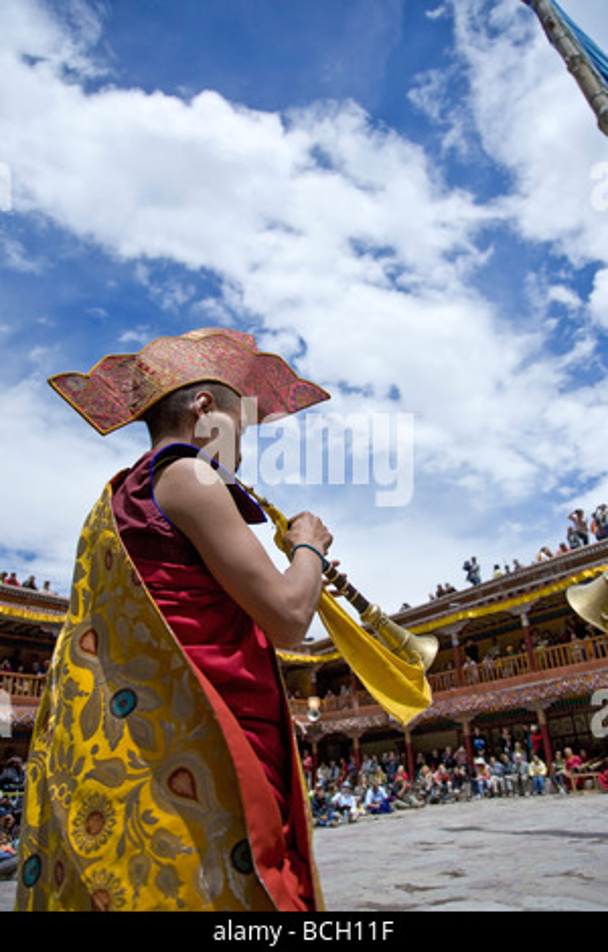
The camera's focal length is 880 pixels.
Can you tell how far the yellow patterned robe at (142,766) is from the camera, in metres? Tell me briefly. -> The yellow patterned robe at (142,766) sits 1.53 meters from the camera.
